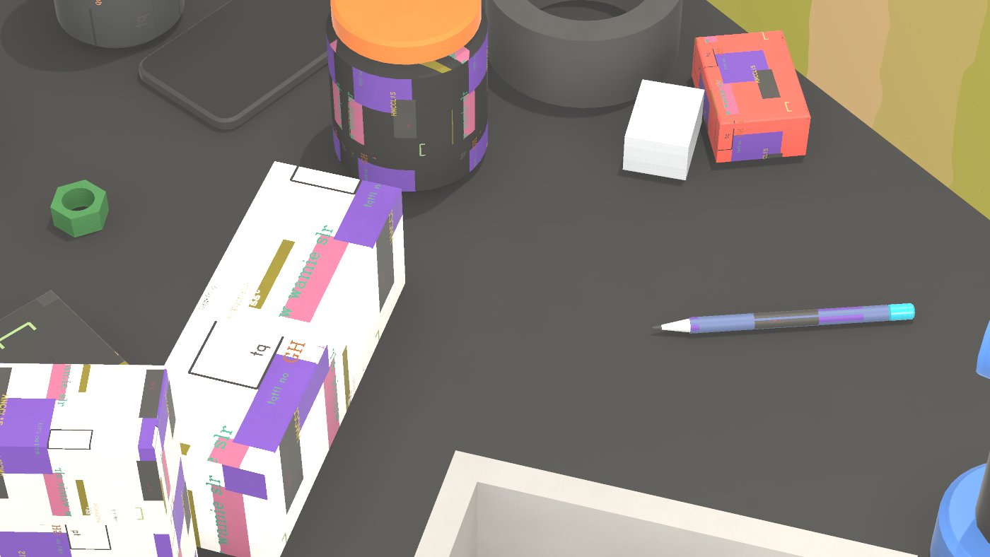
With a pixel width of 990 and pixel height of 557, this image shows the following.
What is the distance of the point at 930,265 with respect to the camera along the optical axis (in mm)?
1147

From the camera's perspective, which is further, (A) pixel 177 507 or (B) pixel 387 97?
(B) pixel 387 97

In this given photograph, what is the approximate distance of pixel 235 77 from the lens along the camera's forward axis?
1234 mm

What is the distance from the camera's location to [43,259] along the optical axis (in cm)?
114.9

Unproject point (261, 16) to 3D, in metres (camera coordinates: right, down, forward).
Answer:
(-0.132, -0.148, 1.269)

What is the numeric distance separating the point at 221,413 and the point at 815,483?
28.0cm

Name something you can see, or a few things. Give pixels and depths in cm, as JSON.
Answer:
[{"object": "nut", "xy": [76, 199], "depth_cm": 117.1}, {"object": "box", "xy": [281, 350], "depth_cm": 101.5}]

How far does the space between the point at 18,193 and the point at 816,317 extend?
0.422m

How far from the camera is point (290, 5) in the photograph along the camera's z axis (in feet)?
4.187

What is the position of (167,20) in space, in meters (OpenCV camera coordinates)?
(-0.184, -0.145, 1.261)

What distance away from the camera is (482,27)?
3.747ft

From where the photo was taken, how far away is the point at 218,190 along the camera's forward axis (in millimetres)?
1184

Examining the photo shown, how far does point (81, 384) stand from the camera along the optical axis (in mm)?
832

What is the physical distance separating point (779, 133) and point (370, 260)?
25.5 cm

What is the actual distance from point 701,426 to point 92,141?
1.225ft

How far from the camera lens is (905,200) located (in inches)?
46.44

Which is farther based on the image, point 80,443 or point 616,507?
point 616,507

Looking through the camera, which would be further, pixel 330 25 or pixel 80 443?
pixel 330 25
